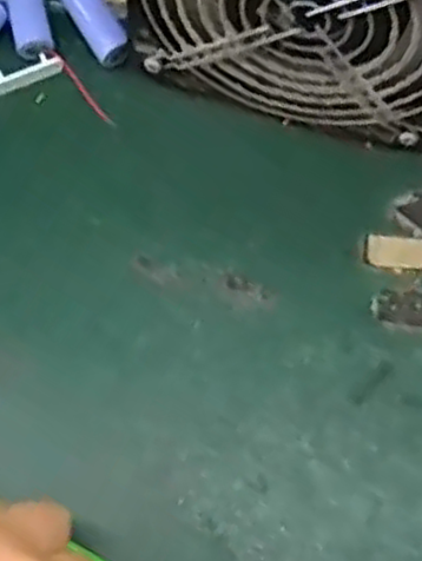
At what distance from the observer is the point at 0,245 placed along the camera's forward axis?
382 millimetres

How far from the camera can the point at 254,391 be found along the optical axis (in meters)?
0.360

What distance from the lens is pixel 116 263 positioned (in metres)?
0.376

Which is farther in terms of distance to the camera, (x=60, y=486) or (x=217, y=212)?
(x=217, y=212)

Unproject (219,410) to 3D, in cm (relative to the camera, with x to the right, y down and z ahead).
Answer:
(0.4, 5.5, 35.4)

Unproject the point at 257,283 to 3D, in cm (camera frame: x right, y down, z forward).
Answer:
(2.1, 0.1, 37.8)

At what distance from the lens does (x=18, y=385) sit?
1.158ft

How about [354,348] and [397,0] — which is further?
[354,348]

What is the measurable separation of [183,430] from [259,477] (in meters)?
0.037

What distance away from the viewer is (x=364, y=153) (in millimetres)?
404

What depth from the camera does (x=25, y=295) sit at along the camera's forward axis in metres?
0.369

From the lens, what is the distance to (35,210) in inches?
15.17

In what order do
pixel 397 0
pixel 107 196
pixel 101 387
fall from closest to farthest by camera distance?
pixel 397 0, pixel 101 387, pixel 107 196

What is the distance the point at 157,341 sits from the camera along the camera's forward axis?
1.192ft

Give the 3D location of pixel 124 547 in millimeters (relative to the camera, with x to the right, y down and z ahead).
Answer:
(-35, 107, 332)

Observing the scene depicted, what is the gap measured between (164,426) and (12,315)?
3.25 inches

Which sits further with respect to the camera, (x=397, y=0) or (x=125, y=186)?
(x=125, y=186)

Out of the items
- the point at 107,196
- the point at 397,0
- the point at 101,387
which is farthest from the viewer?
the point at 107,196

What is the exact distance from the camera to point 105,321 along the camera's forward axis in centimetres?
36.4

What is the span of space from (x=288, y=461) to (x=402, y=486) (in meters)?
0.048

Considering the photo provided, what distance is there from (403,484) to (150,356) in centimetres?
11.8

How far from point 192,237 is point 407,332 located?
0.104 metres

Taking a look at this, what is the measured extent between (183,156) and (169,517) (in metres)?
0.164
